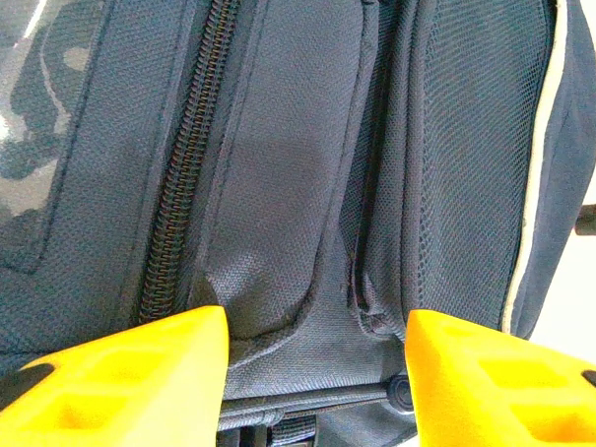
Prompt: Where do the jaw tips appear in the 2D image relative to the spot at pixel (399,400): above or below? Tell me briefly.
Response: In the 2D image, the jaw tips are above the spot at pixel (399,400).

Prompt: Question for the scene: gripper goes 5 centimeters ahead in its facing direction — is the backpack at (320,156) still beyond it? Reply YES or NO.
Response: NO

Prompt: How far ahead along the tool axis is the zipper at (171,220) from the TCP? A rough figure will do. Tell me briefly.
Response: 1 centimeter forward.

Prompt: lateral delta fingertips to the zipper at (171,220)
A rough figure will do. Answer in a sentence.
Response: It's 3 centimeters left.

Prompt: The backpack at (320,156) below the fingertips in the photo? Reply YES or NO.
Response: NO.

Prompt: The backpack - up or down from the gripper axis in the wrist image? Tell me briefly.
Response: Up from the camera's view.

